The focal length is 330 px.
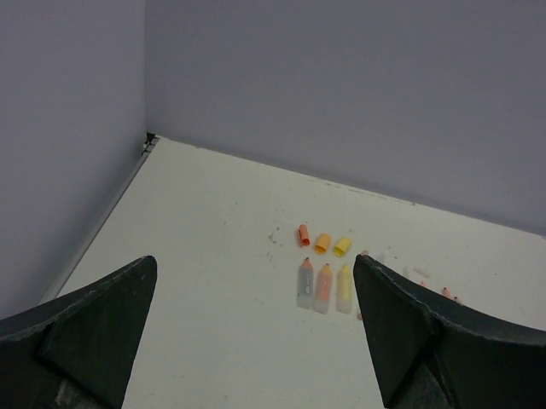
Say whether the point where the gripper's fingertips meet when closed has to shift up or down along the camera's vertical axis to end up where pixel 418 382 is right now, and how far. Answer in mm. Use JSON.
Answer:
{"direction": "down", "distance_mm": 22}

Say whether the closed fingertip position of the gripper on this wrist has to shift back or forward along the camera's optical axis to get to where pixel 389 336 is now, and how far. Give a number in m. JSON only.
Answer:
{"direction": "back", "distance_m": 0.042}

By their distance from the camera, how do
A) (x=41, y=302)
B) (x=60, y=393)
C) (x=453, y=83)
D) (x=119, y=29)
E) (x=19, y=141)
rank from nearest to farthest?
(x=60, y=393)
(x=19, y=141)
(x=41, y=302)
(x=119, y=29)
(x=453, y=83)

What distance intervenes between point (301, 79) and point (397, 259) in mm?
426

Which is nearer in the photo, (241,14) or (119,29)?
(119,29)

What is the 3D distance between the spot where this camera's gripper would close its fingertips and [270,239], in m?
0.501

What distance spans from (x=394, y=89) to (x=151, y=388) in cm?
67.9

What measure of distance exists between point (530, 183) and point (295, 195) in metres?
0.590

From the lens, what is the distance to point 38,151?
0.423 m

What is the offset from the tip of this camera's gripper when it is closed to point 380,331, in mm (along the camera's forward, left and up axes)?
(-33, -44, -19)

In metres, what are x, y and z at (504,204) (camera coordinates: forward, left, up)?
(0.864, -0.594, 0.006)

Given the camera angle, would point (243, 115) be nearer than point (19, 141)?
No

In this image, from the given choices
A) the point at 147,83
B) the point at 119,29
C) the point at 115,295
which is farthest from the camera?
the point at 147,83

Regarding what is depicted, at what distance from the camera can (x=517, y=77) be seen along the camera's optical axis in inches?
25.74

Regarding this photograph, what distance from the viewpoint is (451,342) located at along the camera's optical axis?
0.070 meters

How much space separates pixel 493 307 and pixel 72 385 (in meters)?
0.774

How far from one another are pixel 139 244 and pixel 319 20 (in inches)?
20.45

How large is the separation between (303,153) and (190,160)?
0.874 ft

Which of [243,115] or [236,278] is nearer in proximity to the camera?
[236,278]

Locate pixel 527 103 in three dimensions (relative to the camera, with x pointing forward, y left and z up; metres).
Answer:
(0.686, -0.521, 0.216)

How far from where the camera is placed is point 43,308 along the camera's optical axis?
9.0 centimetres

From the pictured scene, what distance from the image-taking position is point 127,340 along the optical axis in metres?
0.116

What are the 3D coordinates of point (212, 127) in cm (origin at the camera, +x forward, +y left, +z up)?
(78.0, 15.4, 18.7)

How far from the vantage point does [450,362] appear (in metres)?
0.071

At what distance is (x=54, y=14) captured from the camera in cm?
39.2

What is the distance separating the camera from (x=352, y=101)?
71.2cm

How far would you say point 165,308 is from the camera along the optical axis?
498 millimetres
